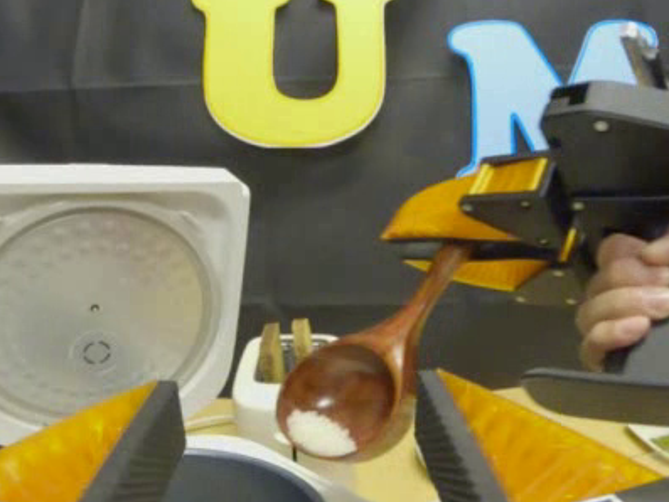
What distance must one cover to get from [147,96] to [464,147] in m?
0.532

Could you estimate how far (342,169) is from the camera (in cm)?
83.8

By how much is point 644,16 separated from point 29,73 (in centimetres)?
112.4

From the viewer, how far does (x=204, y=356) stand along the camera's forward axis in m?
0.461

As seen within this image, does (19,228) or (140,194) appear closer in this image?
(19,228)

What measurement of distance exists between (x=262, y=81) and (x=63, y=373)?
24.29 inches

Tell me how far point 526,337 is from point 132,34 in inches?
35.88

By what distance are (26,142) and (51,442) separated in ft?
2.950

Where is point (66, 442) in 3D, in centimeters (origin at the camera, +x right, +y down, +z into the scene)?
(-6.3, 5.6, 11.3)

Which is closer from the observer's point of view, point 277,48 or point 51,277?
point 51,277

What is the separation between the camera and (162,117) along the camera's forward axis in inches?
32.53

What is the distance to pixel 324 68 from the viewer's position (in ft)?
2.686

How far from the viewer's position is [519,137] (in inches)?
31.65

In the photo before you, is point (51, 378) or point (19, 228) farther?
point (51, 378)

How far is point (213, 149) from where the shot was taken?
32.88 inches

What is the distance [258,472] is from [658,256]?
0.367 m

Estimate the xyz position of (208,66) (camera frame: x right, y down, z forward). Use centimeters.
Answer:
(-20.6, -33.7, 80.9)

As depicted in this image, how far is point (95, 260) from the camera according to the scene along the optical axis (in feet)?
1.167

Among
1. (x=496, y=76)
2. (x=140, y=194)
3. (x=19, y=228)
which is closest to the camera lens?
(x=19, y=228)

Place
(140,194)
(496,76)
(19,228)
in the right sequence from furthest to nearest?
(496,76) > (140,194) > (19,228)

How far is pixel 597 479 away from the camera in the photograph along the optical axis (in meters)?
0.095

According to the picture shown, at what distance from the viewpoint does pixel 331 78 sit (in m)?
0.821

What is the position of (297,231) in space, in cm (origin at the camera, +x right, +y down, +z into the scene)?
(-5.9, -3.4, 86.0)
